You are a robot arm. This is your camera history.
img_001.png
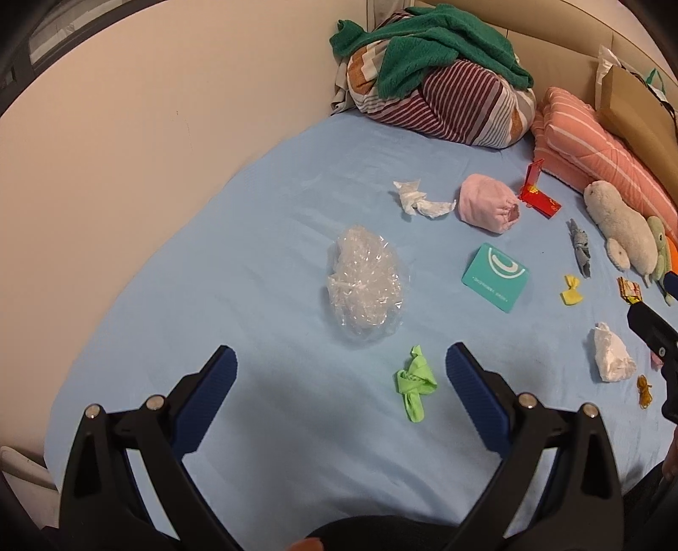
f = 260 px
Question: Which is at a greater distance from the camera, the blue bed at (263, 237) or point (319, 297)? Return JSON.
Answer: {"answer": "blue bed at (263, 237)"}

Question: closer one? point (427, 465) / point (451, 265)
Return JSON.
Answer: {"answer": "point (427, 465)"}

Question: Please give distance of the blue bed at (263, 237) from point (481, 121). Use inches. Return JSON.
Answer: {"answer_in": 22.1}

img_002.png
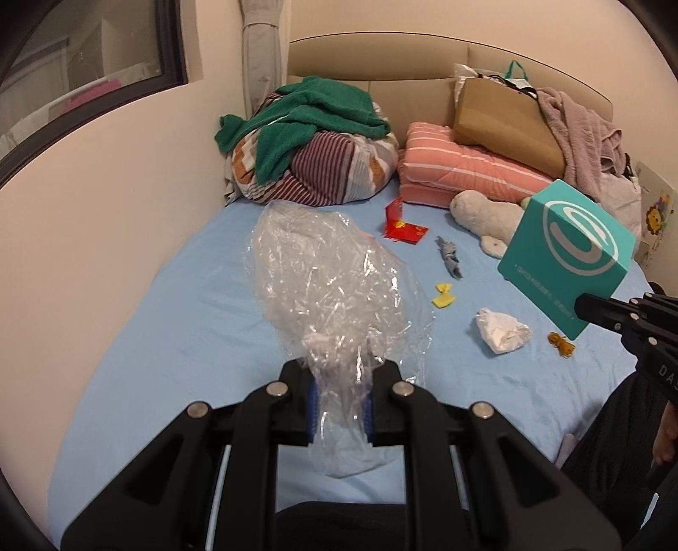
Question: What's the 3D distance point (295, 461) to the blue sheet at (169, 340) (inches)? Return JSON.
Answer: {"answer_in": 14.4}

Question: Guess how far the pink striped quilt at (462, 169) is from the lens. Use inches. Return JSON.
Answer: {"answer_in": 25.0}

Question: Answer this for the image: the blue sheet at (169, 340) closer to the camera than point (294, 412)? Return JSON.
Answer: {"answer": false}

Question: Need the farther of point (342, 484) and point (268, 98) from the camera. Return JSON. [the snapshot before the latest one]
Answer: {"answer": "point (268, 98)"}

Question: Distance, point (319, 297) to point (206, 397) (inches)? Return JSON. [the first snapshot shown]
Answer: {"answer_in": 11.0}

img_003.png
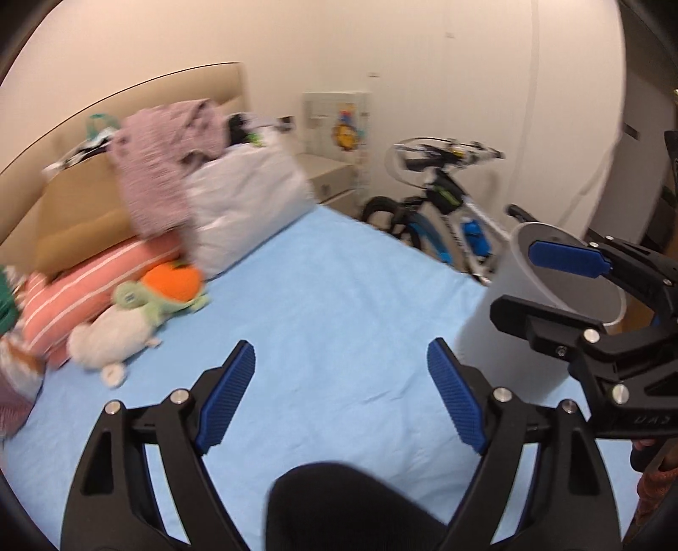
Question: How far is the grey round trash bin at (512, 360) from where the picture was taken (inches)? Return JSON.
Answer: {"answer_in": 11.6}

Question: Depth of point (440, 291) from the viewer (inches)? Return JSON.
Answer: {"answer_in": 23.8}

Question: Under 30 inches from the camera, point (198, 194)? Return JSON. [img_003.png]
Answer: {"answer": true}

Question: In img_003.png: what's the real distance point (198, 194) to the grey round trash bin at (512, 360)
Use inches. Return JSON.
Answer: {"answer_in": 28.9}

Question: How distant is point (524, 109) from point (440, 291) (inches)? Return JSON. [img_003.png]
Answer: {"answer_in": 33.0}

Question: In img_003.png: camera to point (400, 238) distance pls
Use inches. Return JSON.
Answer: {"answer_in": 44.1}

